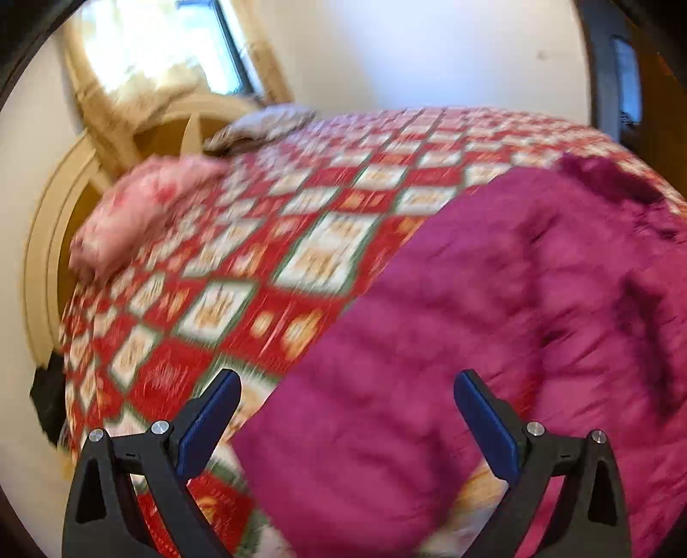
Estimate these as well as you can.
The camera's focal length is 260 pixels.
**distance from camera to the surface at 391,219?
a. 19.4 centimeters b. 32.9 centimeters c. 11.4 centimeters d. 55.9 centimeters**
b

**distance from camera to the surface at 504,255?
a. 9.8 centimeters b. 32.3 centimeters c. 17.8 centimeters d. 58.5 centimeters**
c

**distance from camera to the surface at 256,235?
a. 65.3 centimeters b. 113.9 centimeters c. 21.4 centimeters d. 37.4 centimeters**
d

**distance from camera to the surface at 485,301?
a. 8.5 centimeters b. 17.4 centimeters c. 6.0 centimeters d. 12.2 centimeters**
b

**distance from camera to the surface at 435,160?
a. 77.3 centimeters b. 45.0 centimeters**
b

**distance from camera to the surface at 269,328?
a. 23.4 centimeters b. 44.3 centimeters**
a

